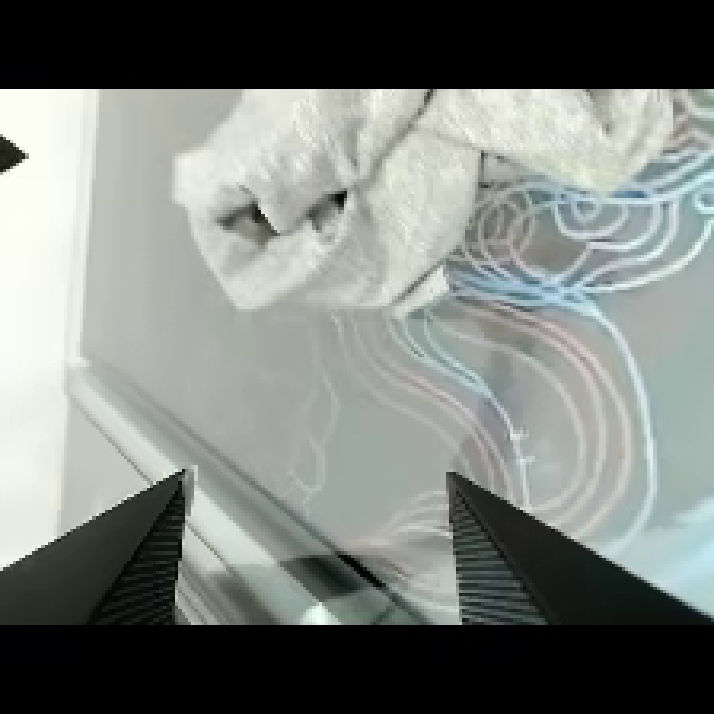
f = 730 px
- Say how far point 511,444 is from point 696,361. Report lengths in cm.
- 10.8 cm
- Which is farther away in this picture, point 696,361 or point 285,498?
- Point 285,498
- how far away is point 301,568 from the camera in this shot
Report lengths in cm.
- 54.9 cm
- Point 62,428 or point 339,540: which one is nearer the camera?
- Point 339,540
